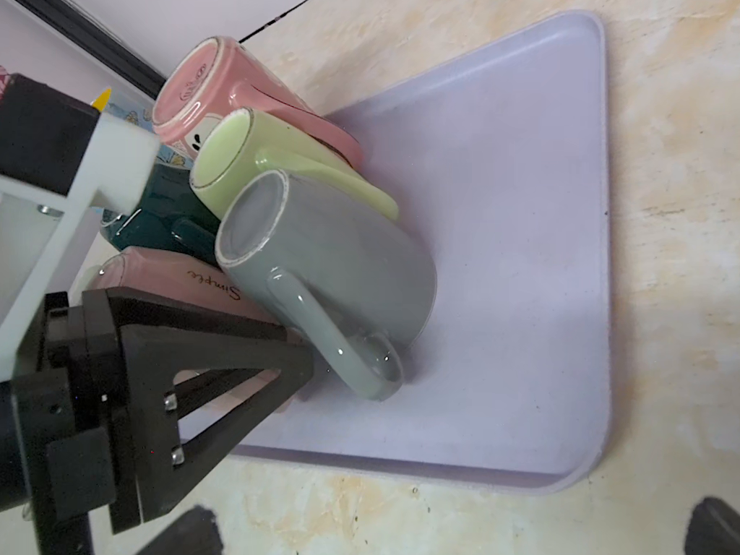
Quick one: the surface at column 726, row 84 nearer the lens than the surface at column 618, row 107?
Yes.
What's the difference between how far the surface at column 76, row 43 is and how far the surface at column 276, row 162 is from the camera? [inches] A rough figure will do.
21 in.
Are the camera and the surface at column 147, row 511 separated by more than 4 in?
Yes.
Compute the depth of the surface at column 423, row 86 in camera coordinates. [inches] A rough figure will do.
15 in.
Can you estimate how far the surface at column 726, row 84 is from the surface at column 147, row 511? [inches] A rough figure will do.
13 in.
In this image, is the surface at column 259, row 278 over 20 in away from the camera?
No.
